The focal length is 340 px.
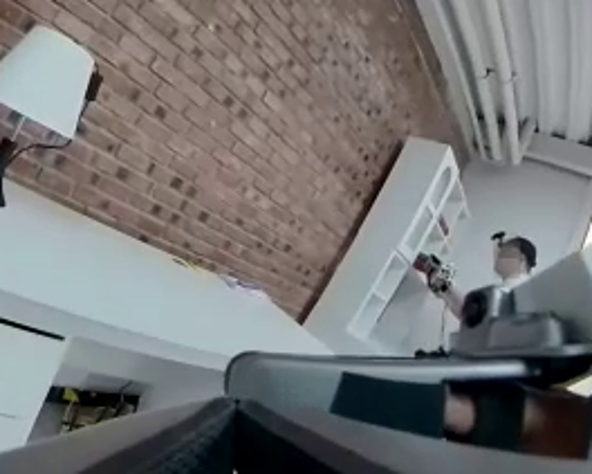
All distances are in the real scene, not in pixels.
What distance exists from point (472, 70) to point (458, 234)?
4.149ft

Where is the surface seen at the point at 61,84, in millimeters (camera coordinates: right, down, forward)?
(-430, -293, 507)

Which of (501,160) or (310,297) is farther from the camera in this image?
(501,160)

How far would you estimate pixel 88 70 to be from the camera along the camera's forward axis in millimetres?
567

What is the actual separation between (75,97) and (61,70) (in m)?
0.064

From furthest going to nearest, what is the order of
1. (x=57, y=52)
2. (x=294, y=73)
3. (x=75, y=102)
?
(x=294, y=73) → (x=75, y=102) → (x=57, y=52)

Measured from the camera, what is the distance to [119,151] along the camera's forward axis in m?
0.969

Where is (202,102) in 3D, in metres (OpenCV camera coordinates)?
(-0.317, -0.480, 1.114)

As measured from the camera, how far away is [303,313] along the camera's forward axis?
2083 mm

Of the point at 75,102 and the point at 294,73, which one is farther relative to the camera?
the point at 294,73

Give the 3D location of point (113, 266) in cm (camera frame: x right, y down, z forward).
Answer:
(-41.2, 6.8, 69.5)

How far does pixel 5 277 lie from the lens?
1.195ft

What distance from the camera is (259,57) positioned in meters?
1.206

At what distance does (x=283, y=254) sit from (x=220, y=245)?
41.0cm

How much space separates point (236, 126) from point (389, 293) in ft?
4.529

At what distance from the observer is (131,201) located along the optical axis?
3.464ft

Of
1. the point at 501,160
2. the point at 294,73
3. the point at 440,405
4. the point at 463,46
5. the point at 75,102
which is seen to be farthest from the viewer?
the point at 501,160

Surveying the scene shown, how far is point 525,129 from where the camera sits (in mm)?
2768

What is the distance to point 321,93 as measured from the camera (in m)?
1.506

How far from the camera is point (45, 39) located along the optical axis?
0.469 meters

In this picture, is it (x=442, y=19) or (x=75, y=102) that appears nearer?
(x=75, y=102)

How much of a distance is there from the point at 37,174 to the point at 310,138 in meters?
1.150

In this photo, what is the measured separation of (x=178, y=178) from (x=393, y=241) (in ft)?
4.054
